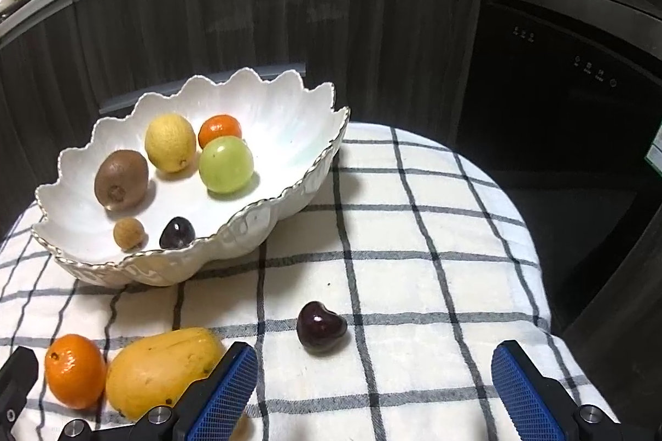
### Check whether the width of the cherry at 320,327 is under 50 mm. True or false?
True

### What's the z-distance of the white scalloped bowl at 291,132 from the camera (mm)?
309 mm

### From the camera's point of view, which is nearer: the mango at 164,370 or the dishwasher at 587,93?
The mango

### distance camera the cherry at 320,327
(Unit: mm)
179 mm

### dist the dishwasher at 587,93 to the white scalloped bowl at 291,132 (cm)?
41.8 cm

